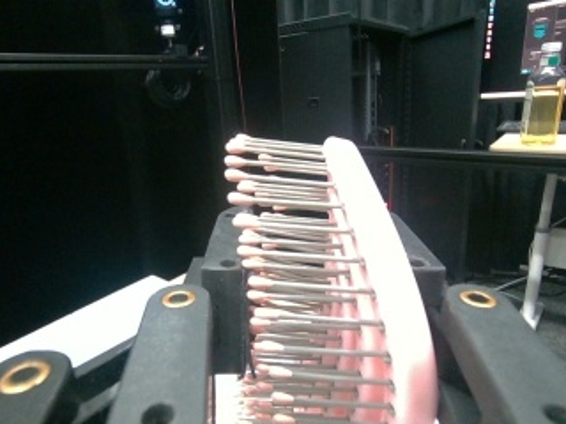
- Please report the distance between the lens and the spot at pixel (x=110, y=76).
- Around 113.8 cm.
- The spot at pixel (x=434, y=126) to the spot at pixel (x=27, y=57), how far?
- Around 140.0 cm.
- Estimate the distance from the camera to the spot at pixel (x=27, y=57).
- Around 90.2 cm.
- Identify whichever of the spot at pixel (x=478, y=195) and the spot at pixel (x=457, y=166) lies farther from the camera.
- The spot at pixel (x=478, y=195).
